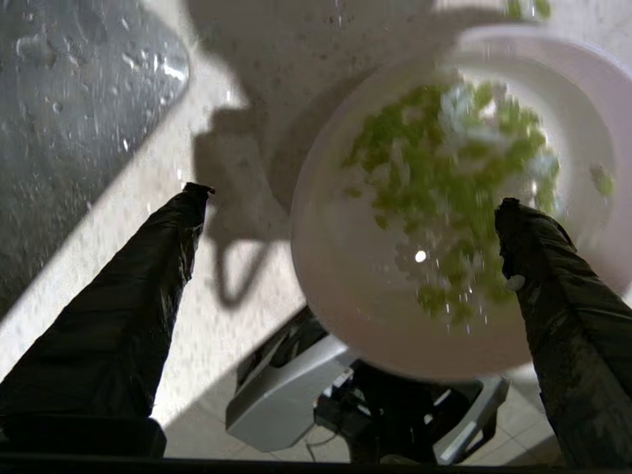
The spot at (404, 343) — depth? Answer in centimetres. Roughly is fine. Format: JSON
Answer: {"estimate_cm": 17}
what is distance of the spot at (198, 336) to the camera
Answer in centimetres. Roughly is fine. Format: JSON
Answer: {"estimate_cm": 21}
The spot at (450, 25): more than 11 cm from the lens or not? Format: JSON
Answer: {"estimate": true}
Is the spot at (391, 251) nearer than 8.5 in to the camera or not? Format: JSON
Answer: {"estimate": true}
